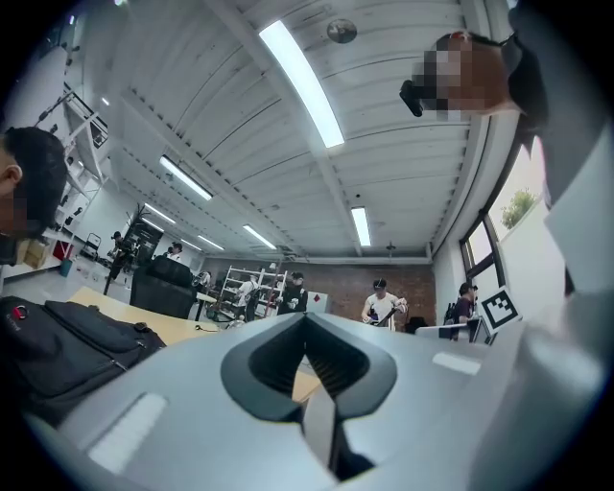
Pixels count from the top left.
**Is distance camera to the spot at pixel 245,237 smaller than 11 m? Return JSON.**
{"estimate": true}

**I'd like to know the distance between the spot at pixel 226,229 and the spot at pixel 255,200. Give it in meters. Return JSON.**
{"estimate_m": 2.12}

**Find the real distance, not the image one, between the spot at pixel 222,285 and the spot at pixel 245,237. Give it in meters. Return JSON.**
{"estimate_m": 1.98}

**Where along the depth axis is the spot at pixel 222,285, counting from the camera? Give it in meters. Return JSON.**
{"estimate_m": 4.66}

